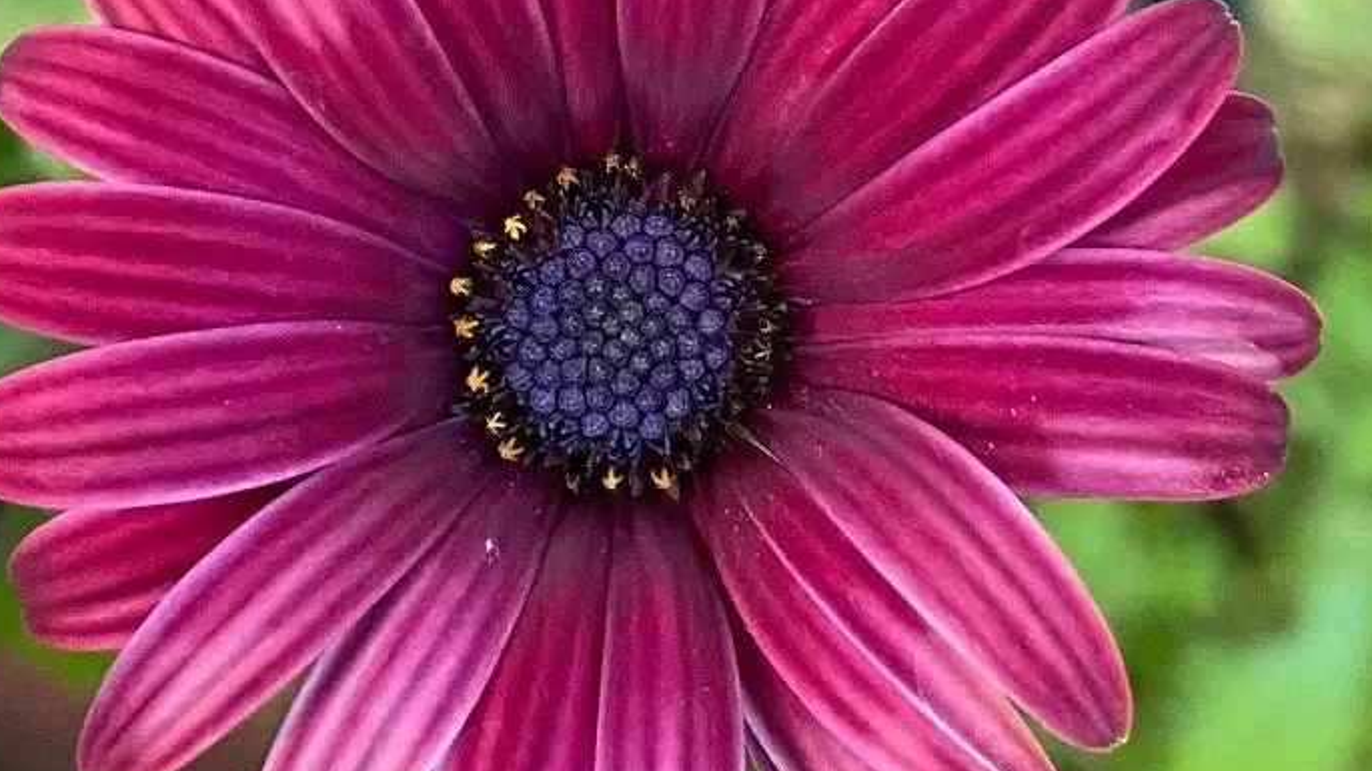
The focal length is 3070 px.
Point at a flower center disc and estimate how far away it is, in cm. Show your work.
Position in the image: (617, 327)
Edge pixels: (501, 455), (726, 207)
Size in the image = √((726 − 501)² + (455 − 207)²) = 335 px
True size ≈ 1.7 cm
Depth = focal length × true size / size in the image = 3070 × 1.7 / 335 = 15.6 cm
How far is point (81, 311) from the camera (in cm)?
14.1
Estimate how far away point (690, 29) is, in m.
0.147
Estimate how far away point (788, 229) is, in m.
0.156
